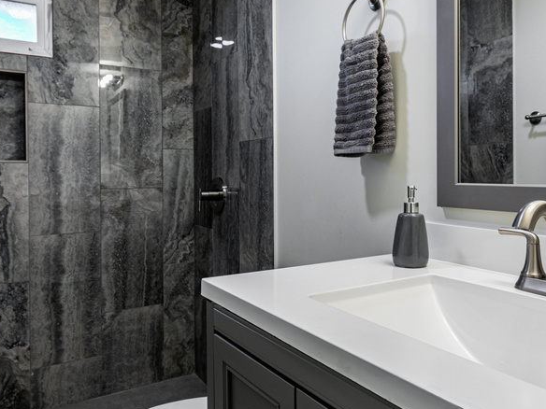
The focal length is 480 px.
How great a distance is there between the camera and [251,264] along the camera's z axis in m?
2.02

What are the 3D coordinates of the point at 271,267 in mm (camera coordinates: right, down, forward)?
(-2, 242, 1837)

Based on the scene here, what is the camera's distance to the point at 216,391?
941mm

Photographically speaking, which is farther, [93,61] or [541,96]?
[93,61]

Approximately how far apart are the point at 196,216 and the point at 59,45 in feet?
3.48

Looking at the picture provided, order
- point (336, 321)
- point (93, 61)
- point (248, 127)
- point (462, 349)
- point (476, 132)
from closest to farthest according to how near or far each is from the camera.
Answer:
1. point (336, 321)
2. point (462, 349)
3. point (476, 132)
4. point (248, 127)
5. point (93, 61)

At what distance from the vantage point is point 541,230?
2.99 ft

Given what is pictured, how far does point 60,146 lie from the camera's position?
2348 millimetres

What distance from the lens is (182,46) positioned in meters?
2.64

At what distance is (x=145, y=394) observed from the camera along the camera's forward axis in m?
2.48

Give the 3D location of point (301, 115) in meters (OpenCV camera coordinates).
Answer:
(0.10, -0.31, 1.67)

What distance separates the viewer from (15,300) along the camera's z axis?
2283mm

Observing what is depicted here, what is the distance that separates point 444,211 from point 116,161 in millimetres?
1816

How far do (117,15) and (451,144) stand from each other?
6.48ft

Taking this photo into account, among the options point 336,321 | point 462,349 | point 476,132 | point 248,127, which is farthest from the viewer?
point 248,127

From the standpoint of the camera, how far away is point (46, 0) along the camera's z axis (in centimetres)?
229

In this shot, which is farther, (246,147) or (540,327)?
(246,147)

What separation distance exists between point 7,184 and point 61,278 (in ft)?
1.64

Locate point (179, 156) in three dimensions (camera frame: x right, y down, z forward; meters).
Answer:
(-0.50, -0.26, 2.65)

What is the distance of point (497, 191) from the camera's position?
985mm

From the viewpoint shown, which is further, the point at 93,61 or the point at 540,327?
the point at 93,61

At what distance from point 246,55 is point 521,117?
4.32 feet

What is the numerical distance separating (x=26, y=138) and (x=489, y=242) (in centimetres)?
207
